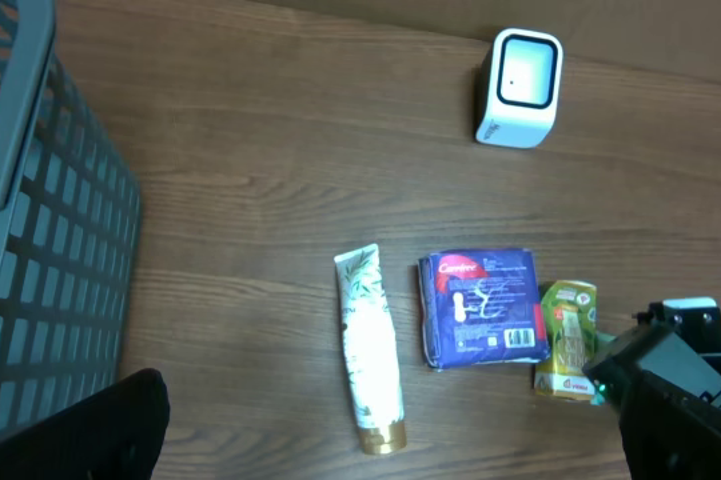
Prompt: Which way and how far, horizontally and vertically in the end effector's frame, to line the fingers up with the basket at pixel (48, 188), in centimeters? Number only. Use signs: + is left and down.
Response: [22.2, 2.0]

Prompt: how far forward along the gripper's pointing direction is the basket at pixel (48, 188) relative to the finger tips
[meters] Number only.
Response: 0.195

